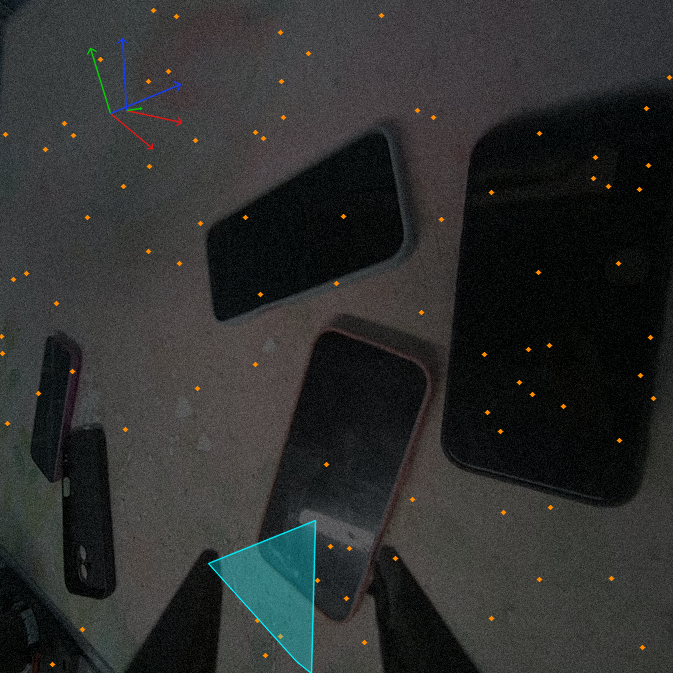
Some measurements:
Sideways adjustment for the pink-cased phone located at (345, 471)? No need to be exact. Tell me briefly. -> Looks like 32mm to the right.
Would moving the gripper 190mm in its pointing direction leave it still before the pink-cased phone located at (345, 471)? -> No.
